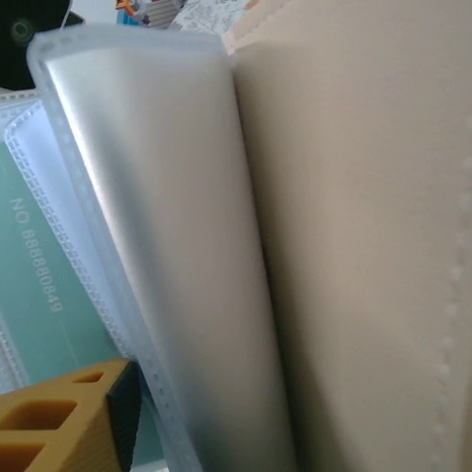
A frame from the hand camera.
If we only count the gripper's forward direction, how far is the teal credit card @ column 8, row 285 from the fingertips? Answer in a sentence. The forward distance from the fingertips along the gripper's pointing direction to the teal credit card @ column 8, row 285 is 0.8 cm.
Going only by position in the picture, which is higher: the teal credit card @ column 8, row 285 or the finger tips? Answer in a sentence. In the picture, the teal credit card @ column 8, row 285 appears higher than the finger tips.
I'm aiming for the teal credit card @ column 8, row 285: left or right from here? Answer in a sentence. From the hand's current position, the teal credit card @ column 8, row 285 is to the left.
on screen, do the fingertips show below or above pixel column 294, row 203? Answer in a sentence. In the camera image, the fingertips are below pixel column 294, row 203.
